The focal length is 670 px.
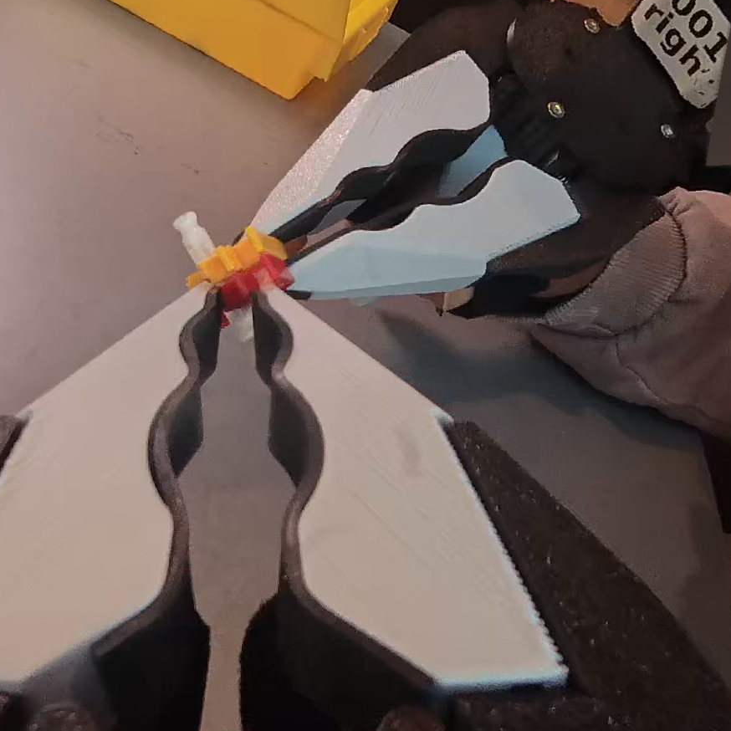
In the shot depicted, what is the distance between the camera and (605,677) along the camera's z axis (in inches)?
2.75

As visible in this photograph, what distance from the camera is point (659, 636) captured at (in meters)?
0.075

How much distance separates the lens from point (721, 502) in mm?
392

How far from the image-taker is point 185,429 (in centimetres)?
9.9

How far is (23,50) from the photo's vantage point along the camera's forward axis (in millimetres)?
354

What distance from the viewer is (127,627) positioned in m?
0.065

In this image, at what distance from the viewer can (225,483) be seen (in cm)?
23.3

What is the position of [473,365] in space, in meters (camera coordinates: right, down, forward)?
(0.049, -0.001, 0.355)

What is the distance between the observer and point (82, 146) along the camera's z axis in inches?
12.69

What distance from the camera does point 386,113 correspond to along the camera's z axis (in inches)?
7.82
